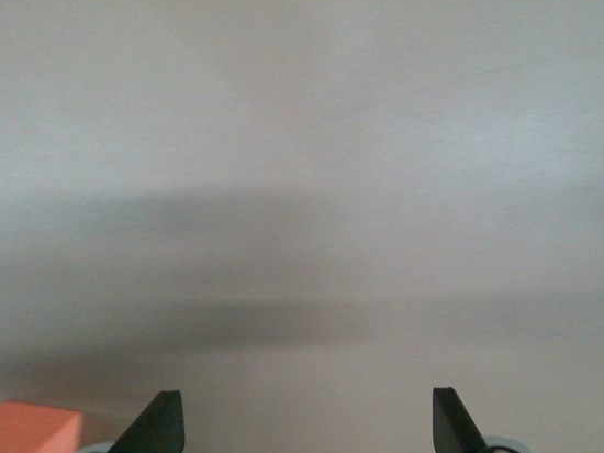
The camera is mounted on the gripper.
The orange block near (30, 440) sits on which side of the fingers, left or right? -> left
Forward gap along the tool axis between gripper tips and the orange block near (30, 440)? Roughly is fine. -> around 12 cm
